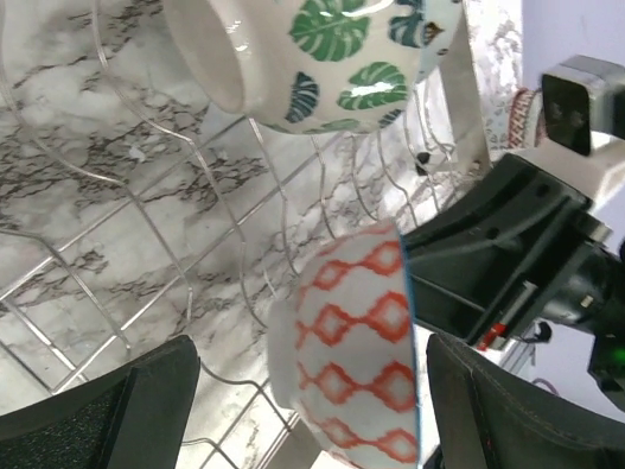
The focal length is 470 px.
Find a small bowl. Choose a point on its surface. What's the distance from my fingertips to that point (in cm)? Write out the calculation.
Where the fingertips would meet: at (311, 344), depth ≈ 14.9 cm
Small bowl: at (342, 352), depth ≈ 16.1 cm
Forward = object depth − fingertip depth = 16.1 − 14.9 = 1.2 cm
Right of the fingertips ≈ 1.0 cm
Down from the fingertips ≈ 0.4 cm
Total distance = √(forward² + right² + down²) = √(1.2² + 1.0² + 0.4²) = 1.6 cm
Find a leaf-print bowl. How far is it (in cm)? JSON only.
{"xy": [299, 63], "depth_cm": 15.6}
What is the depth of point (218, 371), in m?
0.291
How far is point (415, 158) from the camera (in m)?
0.454
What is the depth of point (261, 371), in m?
0.321
